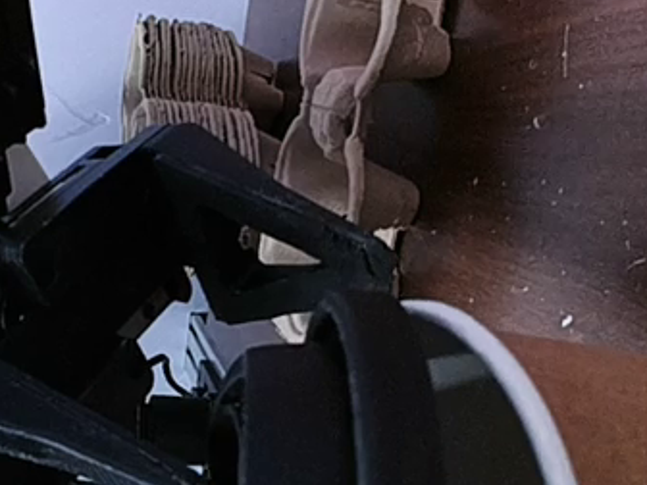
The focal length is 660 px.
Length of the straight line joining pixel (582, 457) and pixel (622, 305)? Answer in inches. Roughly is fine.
approx. 4 inches
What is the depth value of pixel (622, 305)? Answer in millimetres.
approx. 173 millimetres
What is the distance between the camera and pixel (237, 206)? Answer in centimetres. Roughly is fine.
approx. 18 centimetres
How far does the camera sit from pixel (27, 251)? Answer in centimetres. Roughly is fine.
approx. 15 centimetres
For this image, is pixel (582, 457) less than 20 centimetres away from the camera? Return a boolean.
true
